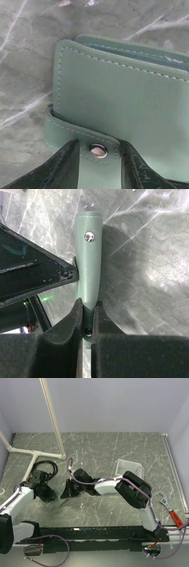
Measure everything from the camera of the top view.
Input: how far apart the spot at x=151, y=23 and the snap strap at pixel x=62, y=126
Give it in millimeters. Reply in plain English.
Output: As the crow flies, the spot at x=151, y=23 to the snap strap at pixel x=62, y=126 is 66 millimeters.
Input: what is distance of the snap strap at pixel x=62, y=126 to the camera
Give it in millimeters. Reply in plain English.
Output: The scene depth at the snap strap at pixel x=62, y=126 is 147 millimeters.
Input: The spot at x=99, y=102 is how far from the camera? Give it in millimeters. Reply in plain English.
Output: The z-distance from the camera to the spot at x=99, y=102 is 137 millimeters.
